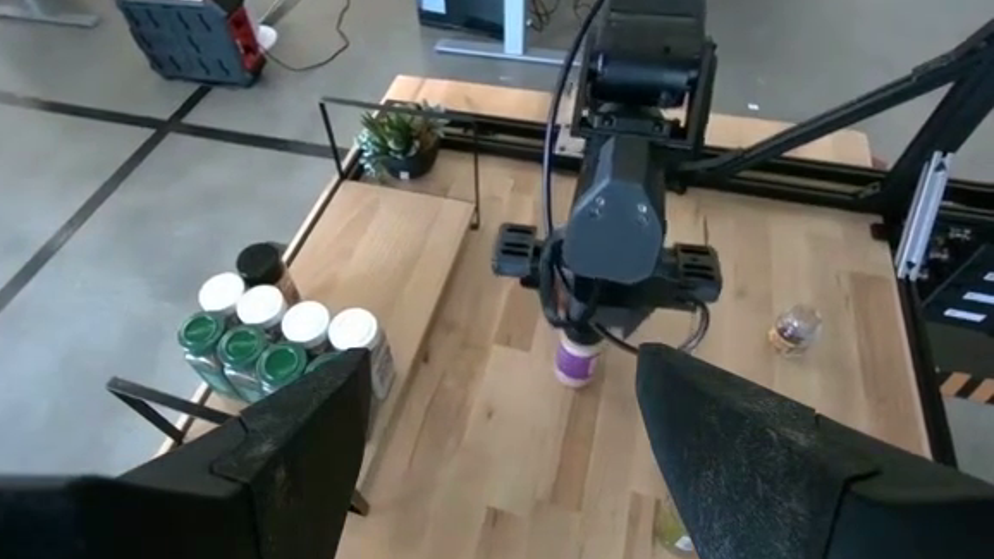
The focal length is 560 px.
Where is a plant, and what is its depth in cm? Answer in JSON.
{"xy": [399, 133], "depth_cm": 78.5}
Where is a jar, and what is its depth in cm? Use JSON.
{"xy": [200, 331], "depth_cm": 51.9}
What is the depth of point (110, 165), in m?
2.201
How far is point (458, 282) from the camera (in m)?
0.723
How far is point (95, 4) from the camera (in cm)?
310.5
